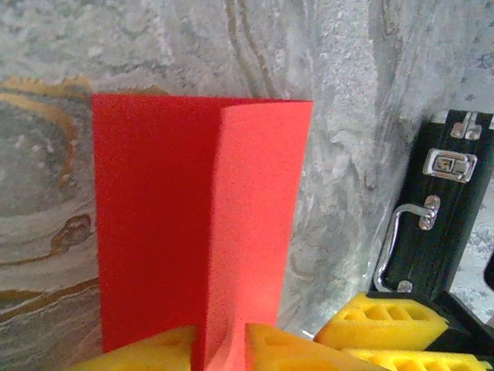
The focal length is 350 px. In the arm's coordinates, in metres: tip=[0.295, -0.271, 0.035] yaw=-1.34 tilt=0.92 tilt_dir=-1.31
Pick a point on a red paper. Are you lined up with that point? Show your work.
Red paper: at (198, 172)
Going straight down, the gripper lands at: (220, 342)
Error right in the image ≈ -0.011 m
Error up in the image ≈ 0.051 m
Image right, in the arm's axes = (cos(yaw), sin(yaw)) = (cos(-1.34), sin(-1.34)) = (0.229, -0.973)
Image up, in the arm's axes = (-sin(yaw), cos(yaw)) = (0.973, 0.229)
Move = error right × image right + error up × image up = -0.011 × (0.229, -0.973) + 0.051 × (0.973, 0.229) = (0.047, 0.022) m
Goal = tip + move = (0.295, -0.271) + (0.047, 0.022) = (0.342, -0.249) m
Length of the move = √(0.047² + 0.022²) = 0.052 m
Lined up (within 0.02 m)? 0.052 ≥ 0.02, so no
